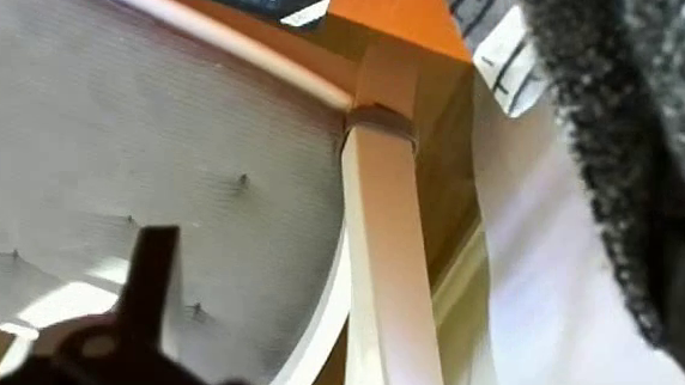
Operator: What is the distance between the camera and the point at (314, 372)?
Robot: Close to 80.4 cm.
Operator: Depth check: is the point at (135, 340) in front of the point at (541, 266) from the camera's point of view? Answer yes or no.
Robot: yes
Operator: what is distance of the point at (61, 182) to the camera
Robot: Around 80.2 cm.
